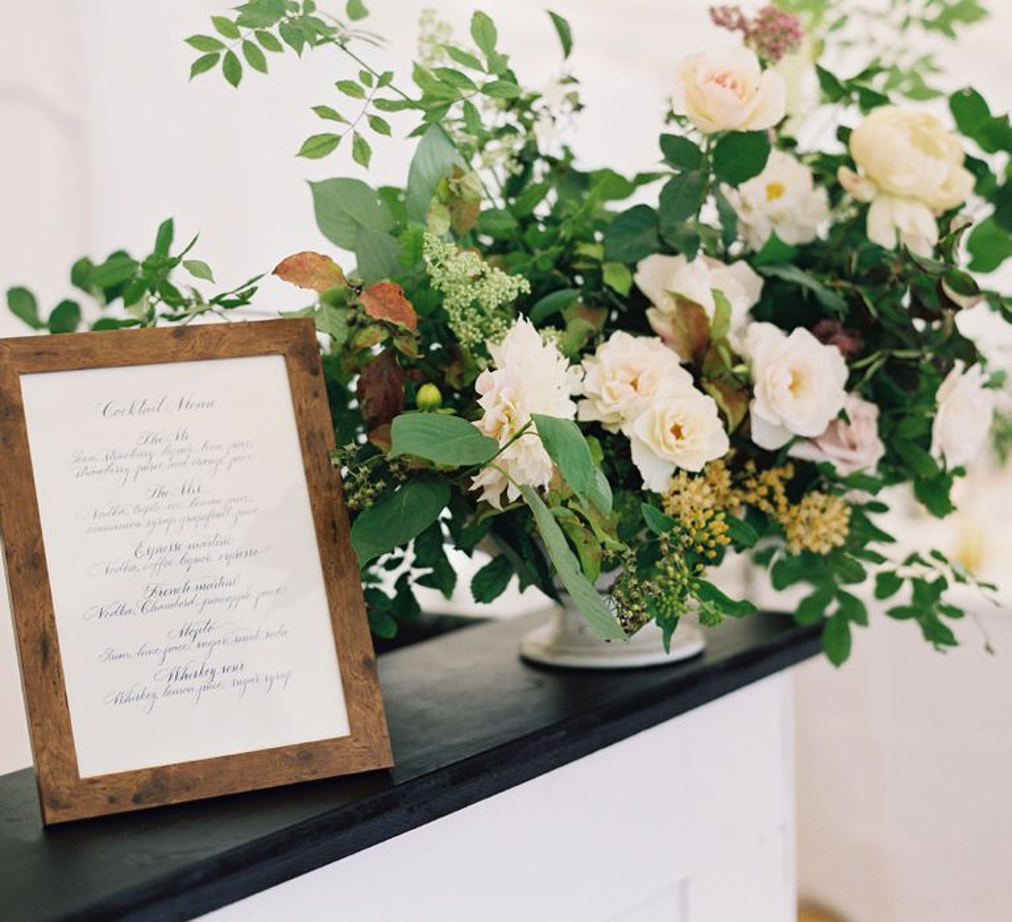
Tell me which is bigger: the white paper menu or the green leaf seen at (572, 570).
the white paper menu

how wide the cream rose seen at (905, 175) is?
9.5 centimetres

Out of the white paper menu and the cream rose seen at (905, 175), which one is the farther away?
the cream rose

